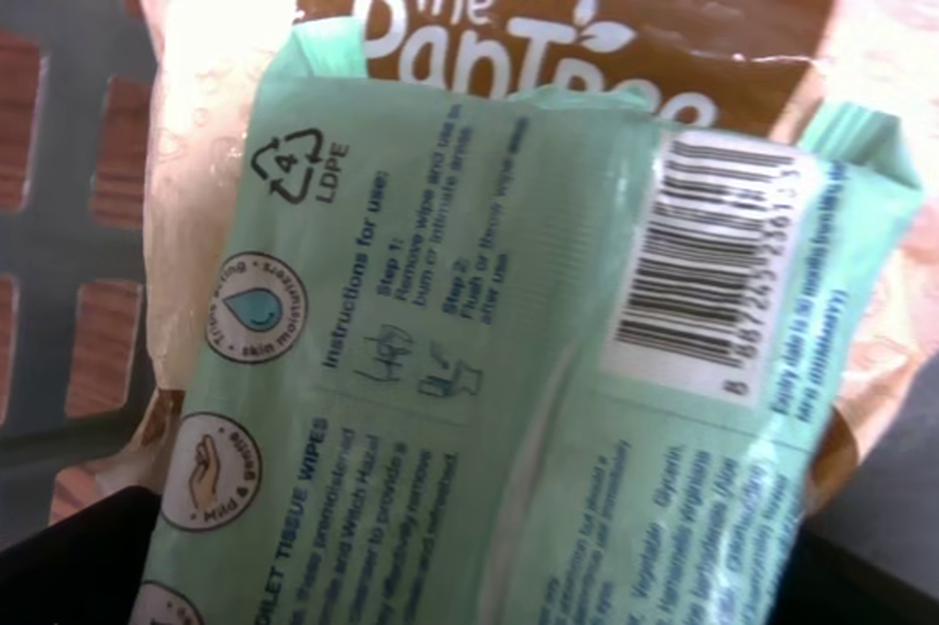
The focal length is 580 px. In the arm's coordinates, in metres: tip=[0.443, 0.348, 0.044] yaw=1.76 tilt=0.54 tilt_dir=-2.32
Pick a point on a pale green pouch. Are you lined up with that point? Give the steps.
Pale green pouch: pixel (546, 279)
Where the gripper would land: (430, 522)
Error right in the picture: about 0.022 m
Error up in the picture: about 0.039 m
Picture right, in the arm's axes = (cos(yaw), sin(yaw)) = (cos(1.76), sin(1.76)) = (-0.188, 0.982)
Picture up, in the arm's axes = (-sin(yaw), cos(yaw)) = (-0.982, -0.188)
Move = error right * picture right + error up * picture up = 0.022 * (-0.188, 0.982) + 0.039 * (-0.982, -0.188) = (-0.042, 0.014) m
Target = tip + move = (0.443, 0.348) + (-0.042, 0.014) = (0.401, 0.362) m
Distance to move = sqrt((-0.042)^2 + 0.014^2) = 0.044 m
Lined up (within 0.02 m)? 0.044 >= 0.02, so no
